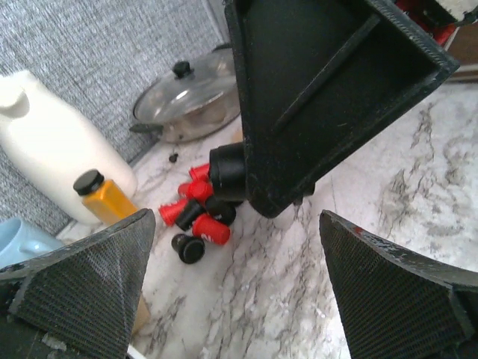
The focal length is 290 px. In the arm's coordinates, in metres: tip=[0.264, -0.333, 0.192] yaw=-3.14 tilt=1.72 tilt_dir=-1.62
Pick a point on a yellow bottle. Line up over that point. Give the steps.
Yellow bottle: at (103, 197)
Where the gripper would land: (305, 344)
Offset right in the image ≈ -0.244 m
Offset up in the image ≈ 0.199 m
Image right, in the arm's axes = (cos(yaw), sin(yaw)) = (cos(-3.14), sin(-3.14)) = (-1.000, -0.002)
Image up, in the arm's axes = (-sin(yaw), cos(yaw)) = (0.002, -1.000)
Move = offset right × image right + offset up × image up = -0.244 × (-1.000, -0.002) + 0.199 × (0.002, -1.000) = (0.244, -0.199) m
New position = tip + move = (0.264, -0.333) + (0.244, -0.199) = (0.508, -0.532) m
Distance to move = √(0.244² + (-0.199)²) = 0.315 m
Lined up to begin with (within 0.02 m)? 0.315 ≥ 0.02, so no
